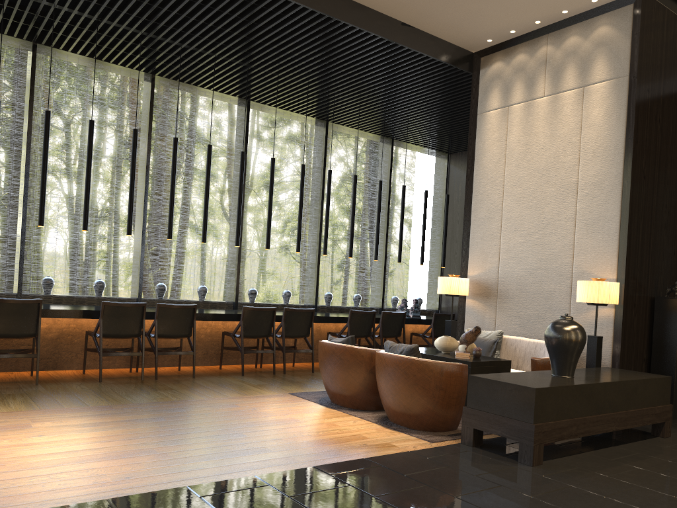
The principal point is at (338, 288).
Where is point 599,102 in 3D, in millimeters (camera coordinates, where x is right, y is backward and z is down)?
(2692, -6026, -1912)

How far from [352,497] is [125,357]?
4.67 m

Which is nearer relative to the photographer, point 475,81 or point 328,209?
point 475,81

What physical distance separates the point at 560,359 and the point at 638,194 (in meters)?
2.33

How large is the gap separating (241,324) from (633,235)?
4.34m

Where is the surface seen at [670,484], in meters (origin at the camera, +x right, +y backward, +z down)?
(2.07, -3.65, 1.22)

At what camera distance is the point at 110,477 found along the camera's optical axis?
317cm

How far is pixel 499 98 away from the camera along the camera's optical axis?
278 inches

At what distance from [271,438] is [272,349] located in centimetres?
309

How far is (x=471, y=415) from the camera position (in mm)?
4275

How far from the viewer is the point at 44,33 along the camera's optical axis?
7.36 m

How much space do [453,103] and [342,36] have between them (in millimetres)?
2655

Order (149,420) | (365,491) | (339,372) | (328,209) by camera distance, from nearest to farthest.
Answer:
(365,491) → (149,420) → (339,372) → (328,209)

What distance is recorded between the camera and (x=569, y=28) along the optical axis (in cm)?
636

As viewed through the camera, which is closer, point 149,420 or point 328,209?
point 149,420

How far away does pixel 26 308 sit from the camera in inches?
221

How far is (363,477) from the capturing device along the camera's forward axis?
3.43 m

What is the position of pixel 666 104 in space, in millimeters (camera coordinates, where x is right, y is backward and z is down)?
(3409, -6078, -1915)

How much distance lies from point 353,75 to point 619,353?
4761 millimetres

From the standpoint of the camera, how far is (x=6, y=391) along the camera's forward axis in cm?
522

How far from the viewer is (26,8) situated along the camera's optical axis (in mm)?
6400

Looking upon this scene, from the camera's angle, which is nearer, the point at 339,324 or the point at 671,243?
the point at 671,243

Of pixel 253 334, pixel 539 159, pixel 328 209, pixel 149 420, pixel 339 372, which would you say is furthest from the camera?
pixel 328 209
